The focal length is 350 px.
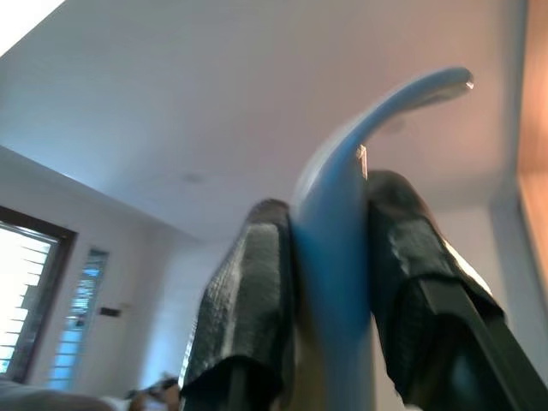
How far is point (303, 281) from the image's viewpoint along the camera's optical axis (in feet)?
0.255

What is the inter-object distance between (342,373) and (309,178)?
0.155 feet

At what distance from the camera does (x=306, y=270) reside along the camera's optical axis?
7.7 cm

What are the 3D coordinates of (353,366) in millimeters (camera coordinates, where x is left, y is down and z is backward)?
(-17, 37, -78)

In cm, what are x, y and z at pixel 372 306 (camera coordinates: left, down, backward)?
(-2.0, 2.2, -7.1)

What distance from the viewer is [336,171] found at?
0.250ft

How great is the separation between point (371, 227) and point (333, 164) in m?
0.016

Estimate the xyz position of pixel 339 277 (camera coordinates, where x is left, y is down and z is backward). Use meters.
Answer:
(-0.014, 0.017, -0.075)

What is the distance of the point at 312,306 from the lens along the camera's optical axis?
0.077 m

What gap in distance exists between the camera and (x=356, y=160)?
0.261 ft

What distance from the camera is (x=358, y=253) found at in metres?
0.075

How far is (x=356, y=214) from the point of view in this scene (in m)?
0.076

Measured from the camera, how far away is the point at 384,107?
8.2cm

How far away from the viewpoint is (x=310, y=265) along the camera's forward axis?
3.00 inches
